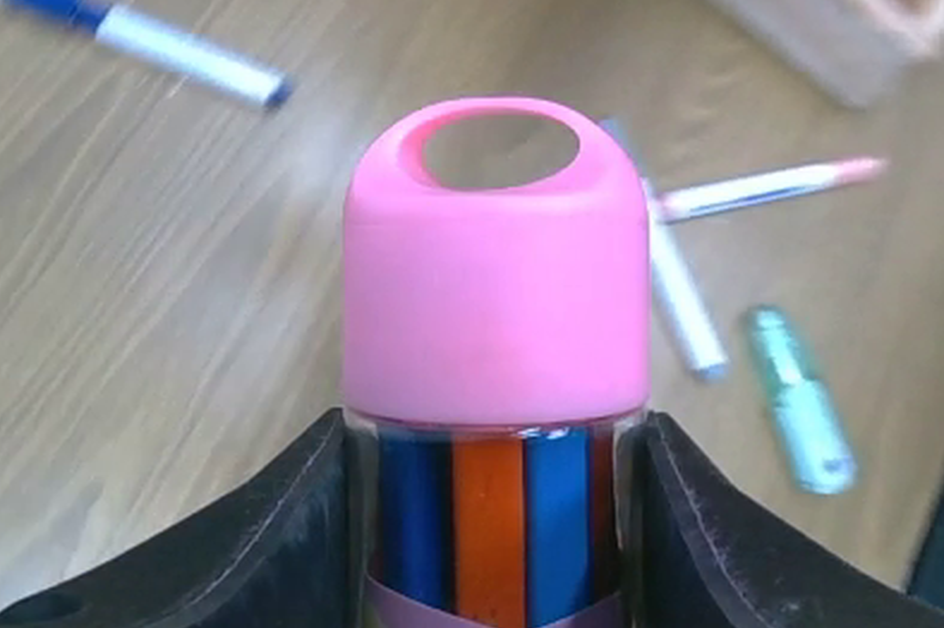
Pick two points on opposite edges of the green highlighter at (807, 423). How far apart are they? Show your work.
Physical size ≈ 8.6 cm
Endpoints: (762, 308), (834, 493)
Size in pixels = √((834 - 762)² + (493 - 308)²) = 199 px
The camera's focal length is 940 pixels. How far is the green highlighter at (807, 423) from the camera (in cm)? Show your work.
Depth = focal length × physical size / size in pixels = 940 × 8.6 / 199 = 40.6 cm
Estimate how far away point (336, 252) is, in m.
0.372
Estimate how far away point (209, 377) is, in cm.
34.7
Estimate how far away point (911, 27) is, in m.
0.418
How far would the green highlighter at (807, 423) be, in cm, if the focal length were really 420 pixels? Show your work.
Depth = focal length × physical size / size in pixels = 420 × 8.6 / 199 = 18.2 cm
